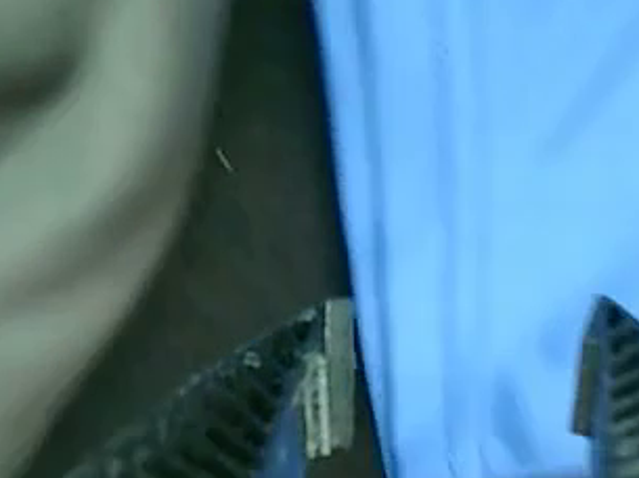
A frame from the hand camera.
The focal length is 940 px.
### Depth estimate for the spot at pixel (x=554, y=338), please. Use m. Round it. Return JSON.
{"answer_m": 0.18}

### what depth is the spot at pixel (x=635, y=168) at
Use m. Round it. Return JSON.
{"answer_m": 0.18}

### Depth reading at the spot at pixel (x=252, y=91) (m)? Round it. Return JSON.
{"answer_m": 0.19}

